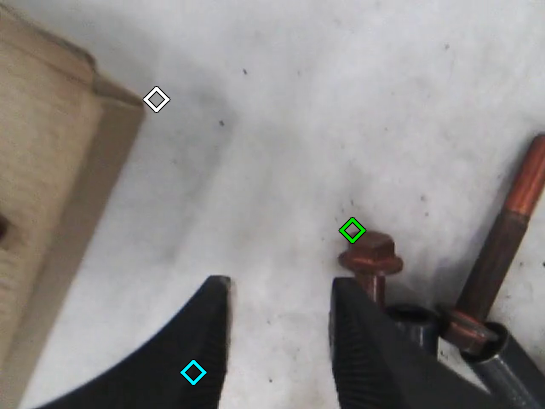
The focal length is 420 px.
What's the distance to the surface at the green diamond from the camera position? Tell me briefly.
About 147 millimeters.

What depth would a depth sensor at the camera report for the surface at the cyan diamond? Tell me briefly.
Maybe 82 millimeters.

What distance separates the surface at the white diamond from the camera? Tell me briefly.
Around 140 millimeters.

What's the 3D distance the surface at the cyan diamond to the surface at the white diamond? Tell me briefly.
My estimate is 90 millimeters.

